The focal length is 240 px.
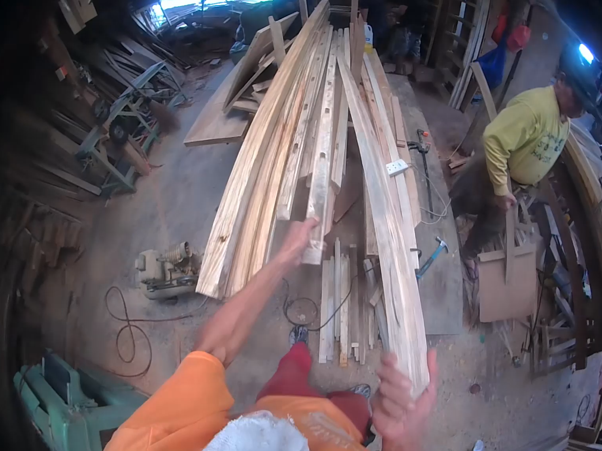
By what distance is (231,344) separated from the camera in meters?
0.366

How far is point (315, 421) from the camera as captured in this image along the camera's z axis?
28.4 cm

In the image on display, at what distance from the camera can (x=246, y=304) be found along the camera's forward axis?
1.336ft

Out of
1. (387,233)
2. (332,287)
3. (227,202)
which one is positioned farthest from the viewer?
(332,287)

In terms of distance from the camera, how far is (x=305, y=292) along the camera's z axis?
1.561 metres

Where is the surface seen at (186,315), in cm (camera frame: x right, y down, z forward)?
(-85.9, 65.6, 157.9)

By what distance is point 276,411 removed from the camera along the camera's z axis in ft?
1.309

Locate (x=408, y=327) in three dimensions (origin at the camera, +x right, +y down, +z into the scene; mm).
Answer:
(140, 131, 276)

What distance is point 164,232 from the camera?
6.131 ft

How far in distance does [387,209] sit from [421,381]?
290 mm

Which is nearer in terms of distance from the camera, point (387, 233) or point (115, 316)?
point (387, 233)

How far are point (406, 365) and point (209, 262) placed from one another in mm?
571

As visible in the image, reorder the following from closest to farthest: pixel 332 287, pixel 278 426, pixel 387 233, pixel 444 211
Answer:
pixel 278 426
pixel 387 233
pixel 444 211
pixel 332 287

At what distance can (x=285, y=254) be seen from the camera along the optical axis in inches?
18.68

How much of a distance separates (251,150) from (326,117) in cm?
29.7

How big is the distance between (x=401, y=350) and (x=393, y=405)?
0.074 m

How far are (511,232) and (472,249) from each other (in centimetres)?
51.4

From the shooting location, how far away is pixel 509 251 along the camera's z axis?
2.972ft

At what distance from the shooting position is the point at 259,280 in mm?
438

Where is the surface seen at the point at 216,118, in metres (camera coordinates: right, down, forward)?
(-0.548, -0.709, 1.413)

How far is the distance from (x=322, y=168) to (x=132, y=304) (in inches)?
78.57

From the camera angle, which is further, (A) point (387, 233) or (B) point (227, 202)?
(B) point (227, 202)

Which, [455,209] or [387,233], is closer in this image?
[387,233]
